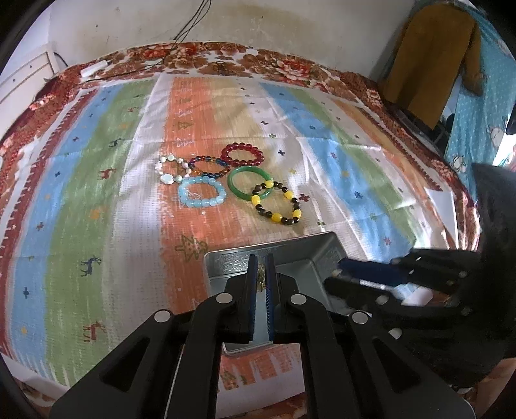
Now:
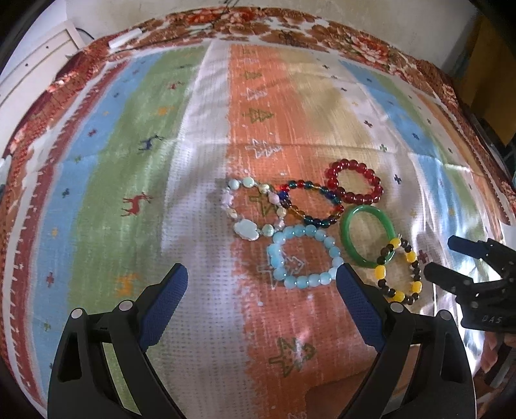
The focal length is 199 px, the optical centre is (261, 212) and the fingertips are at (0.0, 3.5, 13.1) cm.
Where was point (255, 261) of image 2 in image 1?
[171, 195]
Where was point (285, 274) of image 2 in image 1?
[187, 199]
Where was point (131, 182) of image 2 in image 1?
[104, 162]
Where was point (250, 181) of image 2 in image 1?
[172, 157]
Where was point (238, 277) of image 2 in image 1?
[160, 202]
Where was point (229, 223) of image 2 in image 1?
[158, 177]
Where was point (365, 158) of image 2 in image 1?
[253, 142]
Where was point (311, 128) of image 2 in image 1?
[217, 129]
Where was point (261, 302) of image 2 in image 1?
[172, 215]
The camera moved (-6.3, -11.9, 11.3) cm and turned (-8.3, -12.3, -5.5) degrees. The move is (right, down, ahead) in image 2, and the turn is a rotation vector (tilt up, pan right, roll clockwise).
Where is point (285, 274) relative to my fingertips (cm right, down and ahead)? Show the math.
In image 1: (187, 199)
Lens distortion: small
With the camera's turn undone = (187, 199) rotated by (8.3, 12.3, 5.5) degrees = (234, 166)
Disparity in y = 166 - 274 = -108 px
Pixels from centre = 166 - 212 = -46 px
Depth = (focal length * move down - pixels from centre * move ahead) / disparity = (199 * (-11.9) - (-46) * 11.3) / (-108) = (-2368.1 - (-519.8)) / (-108) = -1848.3 / (-108) = 17.1 cm
Right of the camera ≈ 2.2 cm
Down from the camera ≈ 5.5 cm
From the fingertips = (right, down, depth) - fingertips = (2.2, 5.5, 17.1) - (0.0, 3.5, 13.1) = (2.2, 2.0, 4.0) cm
Between the fingers? no
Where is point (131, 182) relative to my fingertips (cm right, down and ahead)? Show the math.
In image 1: (104, 162)
Lens distortion: too large to triangulate
Depth by eye ≈ 18.5 cm
Right of the camera ≈ -14.5 cm
Down from the camera ≈ -3.4 cm
From the fingertips = (right, down, depth) - fingertips = (-14.5, -3.4, 18.5) - (0.0, 3.5, 13.1) = (-14.5, -6.9, 5.4) cm
Between the fingers? no
